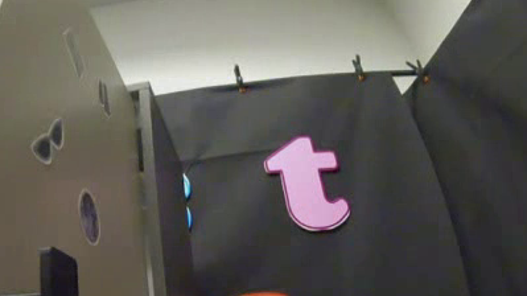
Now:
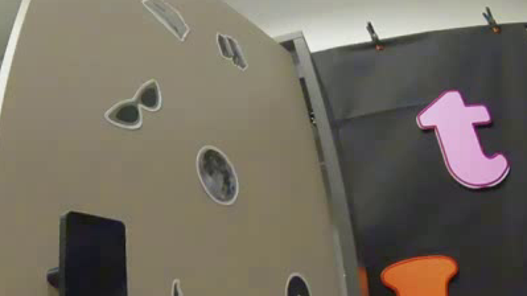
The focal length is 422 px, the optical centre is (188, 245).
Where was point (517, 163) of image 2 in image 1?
[358, 207]
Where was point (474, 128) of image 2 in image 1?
[320, 174]
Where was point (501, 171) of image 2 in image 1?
[341, 215]
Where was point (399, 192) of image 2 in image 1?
[237, 233]
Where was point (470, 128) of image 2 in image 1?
[316, 174]
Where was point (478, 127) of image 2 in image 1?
[324, 172]
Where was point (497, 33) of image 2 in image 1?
[361, 81]
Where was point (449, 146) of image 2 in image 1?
[293, 190]
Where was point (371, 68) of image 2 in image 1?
[229, 111]
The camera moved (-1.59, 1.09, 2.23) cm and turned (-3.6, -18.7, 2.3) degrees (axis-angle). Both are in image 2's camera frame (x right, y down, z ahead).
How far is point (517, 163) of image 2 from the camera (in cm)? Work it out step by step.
Match in image 1: (358, 207)
Lens distortion: too large to triangulate
Depth ≈ 29.4 cm
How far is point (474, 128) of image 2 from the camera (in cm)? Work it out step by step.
Match in image 1: (320, 174)
Lens distortion: too large to triangulate
Depth ≈ 31.8 cm
